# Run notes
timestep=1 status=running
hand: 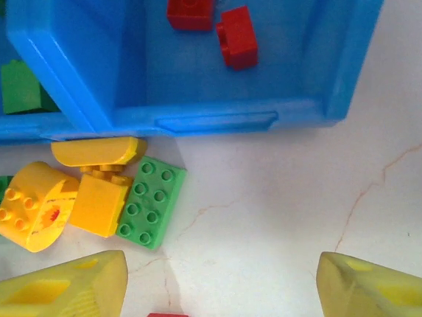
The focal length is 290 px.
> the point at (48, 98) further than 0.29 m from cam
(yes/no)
No.
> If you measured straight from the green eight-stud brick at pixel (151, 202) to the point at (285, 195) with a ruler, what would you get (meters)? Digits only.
0.100
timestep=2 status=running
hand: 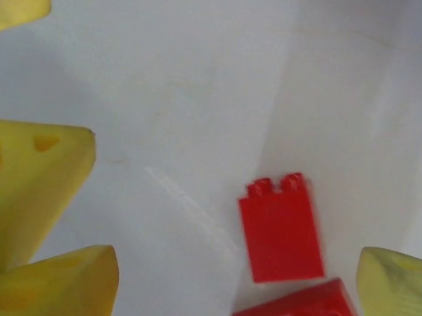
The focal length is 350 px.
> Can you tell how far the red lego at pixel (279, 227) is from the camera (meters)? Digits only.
0.151
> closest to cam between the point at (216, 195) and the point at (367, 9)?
point at (367, 9)
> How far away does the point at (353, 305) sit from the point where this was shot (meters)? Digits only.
0.170
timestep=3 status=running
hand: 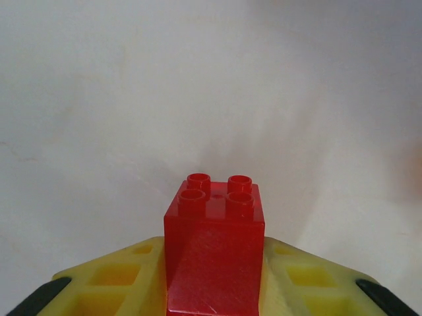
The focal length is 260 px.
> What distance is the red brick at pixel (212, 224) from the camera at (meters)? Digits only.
0.079
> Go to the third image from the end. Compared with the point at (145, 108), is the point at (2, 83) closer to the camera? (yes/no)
No.
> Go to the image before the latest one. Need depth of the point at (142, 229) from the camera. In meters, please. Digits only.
0.209
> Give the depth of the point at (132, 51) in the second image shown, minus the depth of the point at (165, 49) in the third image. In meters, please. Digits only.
0.075
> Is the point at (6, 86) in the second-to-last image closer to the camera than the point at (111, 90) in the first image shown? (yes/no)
No.
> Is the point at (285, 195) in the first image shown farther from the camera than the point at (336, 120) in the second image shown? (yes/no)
Yes.
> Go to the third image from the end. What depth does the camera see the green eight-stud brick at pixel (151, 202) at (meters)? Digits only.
0.215
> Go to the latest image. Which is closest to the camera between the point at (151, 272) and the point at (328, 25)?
point at (151, 272)
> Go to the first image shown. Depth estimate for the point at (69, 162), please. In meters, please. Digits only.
0.214
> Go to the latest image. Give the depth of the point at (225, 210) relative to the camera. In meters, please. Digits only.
0.086
